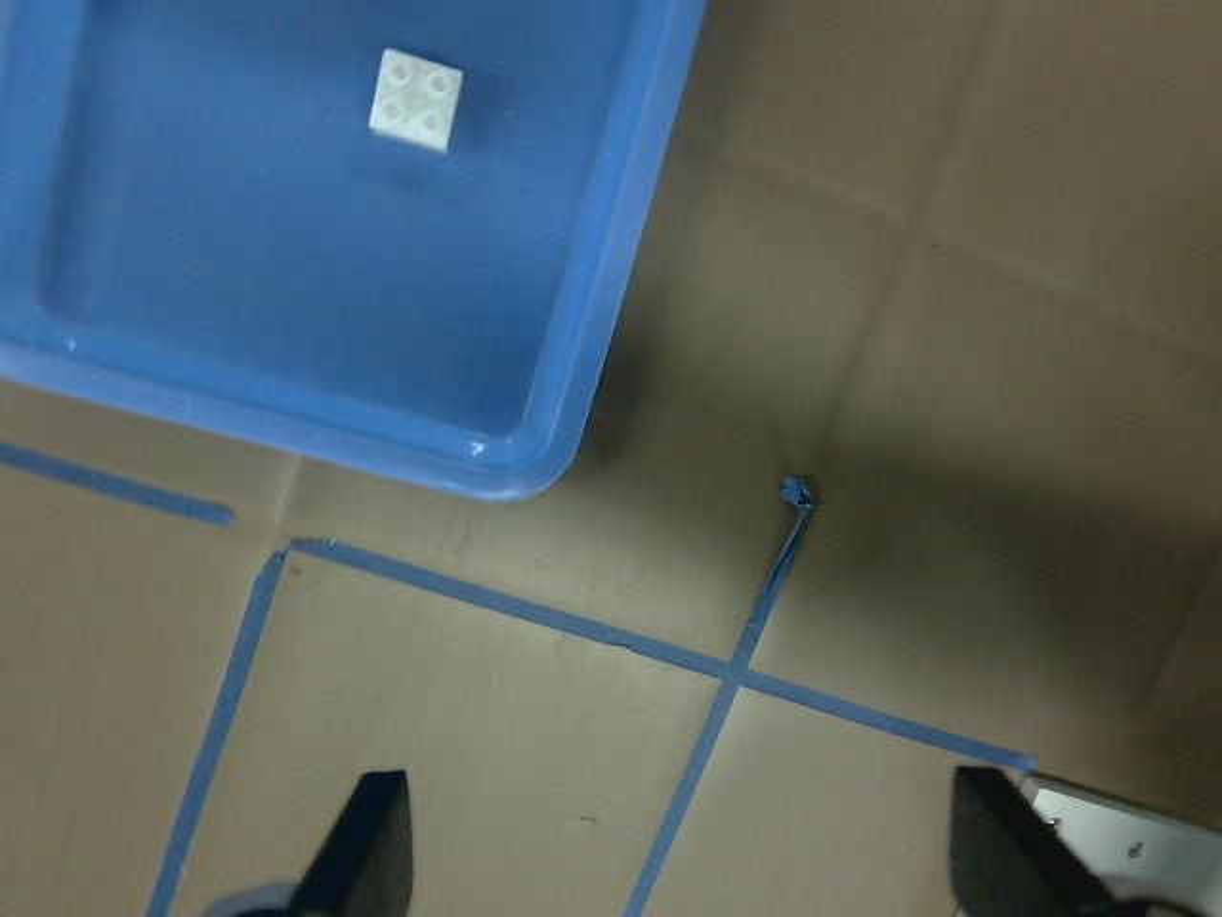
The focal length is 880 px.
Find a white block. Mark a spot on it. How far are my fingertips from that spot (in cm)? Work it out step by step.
Where the fingertips would meet: pixel (684, 779), depth ≈ 16.0 cm
White block: pixel (417, 90), depth ≈ 37.3 cm
Forward = object depth - fingertip depth = 37.3 - 16.0 = 21.3 cm
Right of the fingertips ≈ -9.7 cm
Down from the fingertips ≈ -21.3 cm
Straight-line distance = √(forward² + right² + down²) = √(21.3² + (-9.7)² + (-21.3)²) = 31.6 cm
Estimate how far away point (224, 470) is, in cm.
41.4
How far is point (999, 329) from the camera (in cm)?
45.4
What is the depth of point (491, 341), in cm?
41.5
